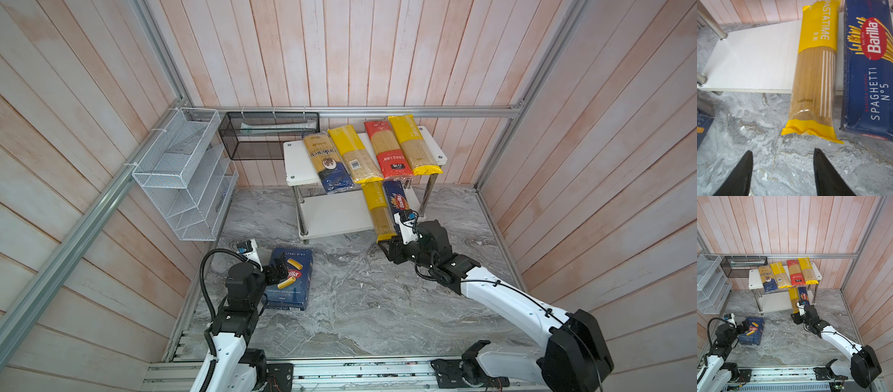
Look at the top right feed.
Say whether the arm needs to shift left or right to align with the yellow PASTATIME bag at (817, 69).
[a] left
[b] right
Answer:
[b] right
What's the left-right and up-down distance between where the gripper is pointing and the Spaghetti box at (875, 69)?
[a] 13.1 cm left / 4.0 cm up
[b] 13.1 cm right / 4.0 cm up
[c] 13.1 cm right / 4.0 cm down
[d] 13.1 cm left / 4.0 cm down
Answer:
[b] 13.1 cm right / 4.0 cm up
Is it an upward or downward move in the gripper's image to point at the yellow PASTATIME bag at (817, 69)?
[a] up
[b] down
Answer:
[a] up
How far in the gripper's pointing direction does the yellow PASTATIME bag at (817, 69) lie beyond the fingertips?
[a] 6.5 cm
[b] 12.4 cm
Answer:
[b] 12.4 cm
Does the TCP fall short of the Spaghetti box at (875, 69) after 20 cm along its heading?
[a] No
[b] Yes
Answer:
[a] No
